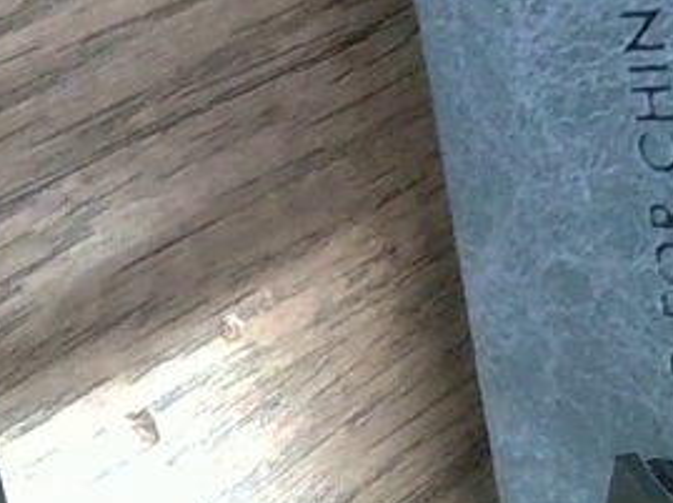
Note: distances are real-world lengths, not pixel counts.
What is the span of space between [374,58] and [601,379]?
0.05 meters

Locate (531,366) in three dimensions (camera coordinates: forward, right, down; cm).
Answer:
(11.1, 2.1, 1.3)

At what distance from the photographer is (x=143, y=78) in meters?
0.12

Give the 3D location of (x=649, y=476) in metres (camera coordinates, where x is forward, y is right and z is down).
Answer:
(0.089, 0.027, 0.020)

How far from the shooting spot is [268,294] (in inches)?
5.03

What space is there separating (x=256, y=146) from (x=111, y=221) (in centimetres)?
2.1

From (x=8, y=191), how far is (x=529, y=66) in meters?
0.06

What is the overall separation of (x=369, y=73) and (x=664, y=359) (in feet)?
0.18

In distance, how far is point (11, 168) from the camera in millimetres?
109

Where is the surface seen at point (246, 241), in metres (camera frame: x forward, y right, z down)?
(0.125, -0.012, -0.001)

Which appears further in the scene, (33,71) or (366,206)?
(366,206)

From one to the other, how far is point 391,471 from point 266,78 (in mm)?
59

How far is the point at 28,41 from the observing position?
0.11 metres

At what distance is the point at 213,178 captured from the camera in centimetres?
12.1

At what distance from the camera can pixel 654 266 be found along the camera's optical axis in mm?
91

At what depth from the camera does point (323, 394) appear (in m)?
0.13

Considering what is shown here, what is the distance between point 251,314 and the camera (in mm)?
127

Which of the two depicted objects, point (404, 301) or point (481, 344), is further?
point (404, 301)

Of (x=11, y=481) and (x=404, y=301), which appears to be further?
(x=404, y=301)

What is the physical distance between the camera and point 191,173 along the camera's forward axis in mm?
120
